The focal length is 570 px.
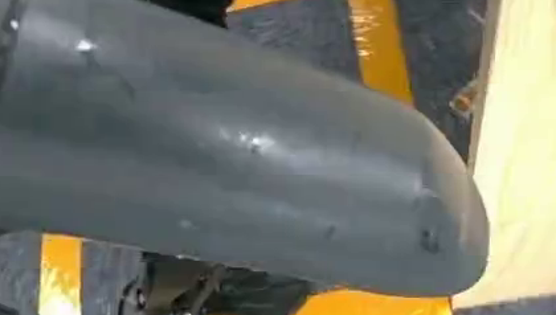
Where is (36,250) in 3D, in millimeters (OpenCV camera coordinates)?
(-349, 136, 828)

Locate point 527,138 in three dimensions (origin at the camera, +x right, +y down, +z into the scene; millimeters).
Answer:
(134, -10, 306)

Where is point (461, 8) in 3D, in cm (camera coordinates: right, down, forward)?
(26.6, -21.4, 84.8)

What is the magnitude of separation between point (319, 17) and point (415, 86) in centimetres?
19.2

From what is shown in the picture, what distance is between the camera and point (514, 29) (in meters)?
0.229

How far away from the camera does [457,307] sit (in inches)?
25.56

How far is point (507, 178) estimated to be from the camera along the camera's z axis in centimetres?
34.6

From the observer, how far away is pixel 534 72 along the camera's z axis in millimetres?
254

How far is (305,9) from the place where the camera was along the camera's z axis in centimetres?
90.8

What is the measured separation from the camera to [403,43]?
842 mm

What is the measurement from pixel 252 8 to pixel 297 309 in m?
0.489

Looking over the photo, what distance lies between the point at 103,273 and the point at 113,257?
0.082 feet

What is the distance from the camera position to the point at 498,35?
0.755 ft

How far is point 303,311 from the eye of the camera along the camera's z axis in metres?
0.692

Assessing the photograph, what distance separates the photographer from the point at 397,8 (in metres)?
0.872

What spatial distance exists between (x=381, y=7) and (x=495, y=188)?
0.573m
